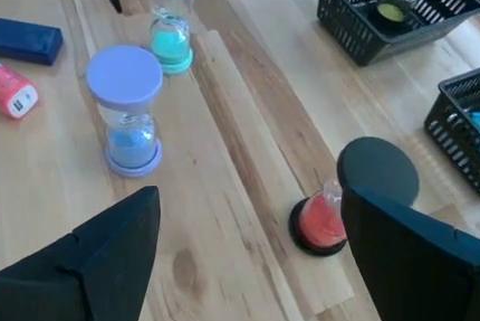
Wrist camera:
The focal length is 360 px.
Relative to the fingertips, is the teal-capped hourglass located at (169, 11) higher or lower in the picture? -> The teal-capped hourglass located at (169, 11) is higher in the picture.
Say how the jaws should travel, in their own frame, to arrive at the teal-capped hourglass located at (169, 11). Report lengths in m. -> Measured from the fingertips in the gripper's own frame, the teal-capped hourglass located at (169, 11) lies 0.057 m left, 0.047 m up and 0.219 m forward.
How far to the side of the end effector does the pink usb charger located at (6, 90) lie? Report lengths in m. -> Measured left/right from the fingertips, the pink usb charger located at (6, 90) sits 0.180 m left.
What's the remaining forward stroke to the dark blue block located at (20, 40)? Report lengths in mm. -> Ignoring sideways offset, the dark blue block located at (20, 40) is ahead of the fingertips along the tool axis by 231 mm.
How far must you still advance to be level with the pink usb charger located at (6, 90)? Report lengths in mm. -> The forward offset of the pink usb charger located at (6, 90) from the gripper's fingertips along the approach axis is 176 mm.
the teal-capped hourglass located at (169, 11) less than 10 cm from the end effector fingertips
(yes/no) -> No.
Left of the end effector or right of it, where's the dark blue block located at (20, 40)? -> To center on the dark blue block located at (20, 40), the arm must translate left.
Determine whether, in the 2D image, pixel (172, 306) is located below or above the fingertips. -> In the 2D image, pixel (172, 306) is below the fingertips.
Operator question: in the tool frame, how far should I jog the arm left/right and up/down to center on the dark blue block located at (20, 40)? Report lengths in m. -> The alignment correction needed for the dark blue block located at (20, 40) in the tool frame is 0.193 m left and 0.023 m up.
